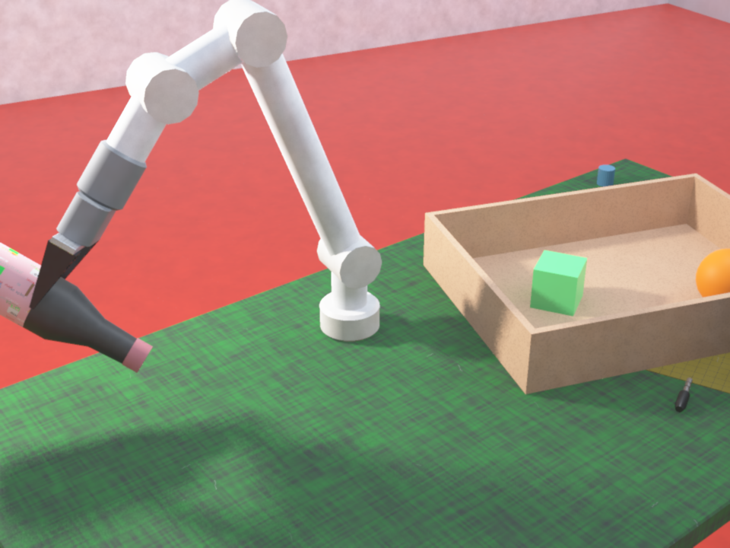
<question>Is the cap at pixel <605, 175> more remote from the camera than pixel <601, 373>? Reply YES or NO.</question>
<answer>YES.</answer>
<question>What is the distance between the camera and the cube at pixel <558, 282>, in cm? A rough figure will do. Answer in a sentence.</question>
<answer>The distance between the lens and the cube at pixel <558, 282> is 117 centimeters.</answer>
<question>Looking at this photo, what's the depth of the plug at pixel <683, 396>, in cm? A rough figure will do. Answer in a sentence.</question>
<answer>In camera coordinates, the plug at pixel <683, 396> has a depth of 103 centimeters.</answer>
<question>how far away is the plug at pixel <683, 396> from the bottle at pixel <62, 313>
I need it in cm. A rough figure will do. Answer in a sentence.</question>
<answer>Between the bottle at pixel <62, 313> and the plug at pixel <683, 396>, the distance is 63 centimeters.</answer>
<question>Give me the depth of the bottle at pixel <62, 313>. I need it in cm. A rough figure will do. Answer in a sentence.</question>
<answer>The picture puts the bottle at pixel <62, 313> at a depth of 95 centimeters.</answer>
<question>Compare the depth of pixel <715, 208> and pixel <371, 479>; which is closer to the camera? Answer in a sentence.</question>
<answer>Between pixel <715, 208> and pixel <371, 479>, the one more in the foreground is pixel <371, 479>.</answer>
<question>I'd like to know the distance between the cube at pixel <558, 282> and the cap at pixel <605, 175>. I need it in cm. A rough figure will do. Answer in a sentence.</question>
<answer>The segment joining the cube at pixel <558, 282> and the cap at pixel <605, 175> has a length of 40 centimeters.</answer>
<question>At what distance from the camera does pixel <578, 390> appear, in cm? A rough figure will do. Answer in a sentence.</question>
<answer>Relative to the camera, pixel <578, 390> sits at a depth of 106 centimeters.</answer>
